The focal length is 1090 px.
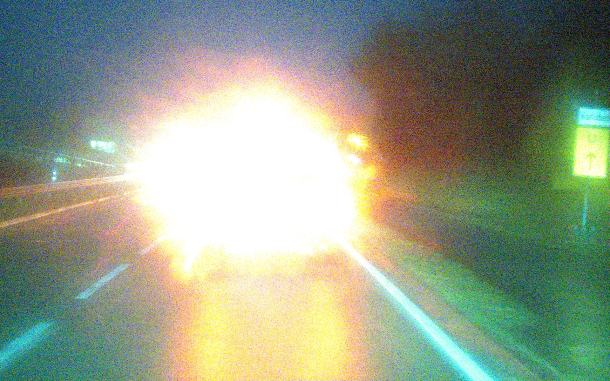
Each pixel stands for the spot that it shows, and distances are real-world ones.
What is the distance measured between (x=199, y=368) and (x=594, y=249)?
11.3 meters

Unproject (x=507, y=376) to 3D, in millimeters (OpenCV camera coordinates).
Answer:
(1381, 1275, 7365)

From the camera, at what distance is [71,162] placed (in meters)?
33.8

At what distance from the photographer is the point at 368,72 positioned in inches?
2759

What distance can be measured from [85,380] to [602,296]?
585 cm

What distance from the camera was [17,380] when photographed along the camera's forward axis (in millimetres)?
7191

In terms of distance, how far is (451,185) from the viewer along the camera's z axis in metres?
44.1

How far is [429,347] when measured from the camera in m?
8.76

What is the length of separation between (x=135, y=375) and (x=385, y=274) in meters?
7.22

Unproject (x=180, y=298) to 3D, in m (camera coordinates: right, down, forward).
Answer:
(-1.29, 1.17, 11.48)

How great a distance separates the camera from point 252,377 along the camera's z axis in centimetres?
746

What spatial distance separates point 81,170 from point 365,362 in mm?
26969

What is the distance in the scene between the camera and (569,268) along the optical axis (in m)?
19.7

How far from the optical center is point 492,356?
805cm

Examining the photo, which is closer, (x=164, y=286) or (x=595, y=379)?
(x=595, y=379)

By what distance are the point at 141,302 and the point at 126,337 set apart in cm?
234

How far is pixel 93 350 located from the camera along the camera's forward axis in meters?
8.39

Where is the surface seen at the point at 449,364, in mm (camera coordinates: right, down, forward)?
(1091, 1317, 8088)

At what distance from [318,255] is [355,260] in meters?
0.51

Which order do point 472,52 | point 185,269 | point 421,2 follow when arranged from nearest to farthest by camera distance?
point 185,269 → point 472,52 → point 421,2

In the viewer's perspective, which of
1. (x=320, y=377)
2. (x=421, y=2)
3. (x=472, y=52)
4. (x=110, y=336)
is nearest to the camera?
(x=320, y=377)

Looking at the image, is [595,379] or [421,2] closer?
[595,379]

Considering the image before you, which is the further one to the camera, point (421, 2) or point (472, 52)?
point (421, 2)
